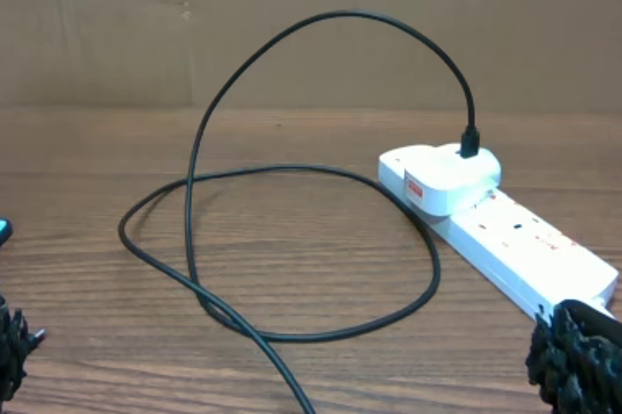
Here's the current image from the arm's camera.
Input: How far does the arm still need to advance before the fingertips are even with the white power strip at x=542, y=269?
[A] 30 cm
[B] 20 cm
Output: B
Input: What lateral offset do the fingertips have to make up to be aligned with the white power strip at x=542, y=269?
[A] left: 16 cm
[B] right: 16 cm
Output: B
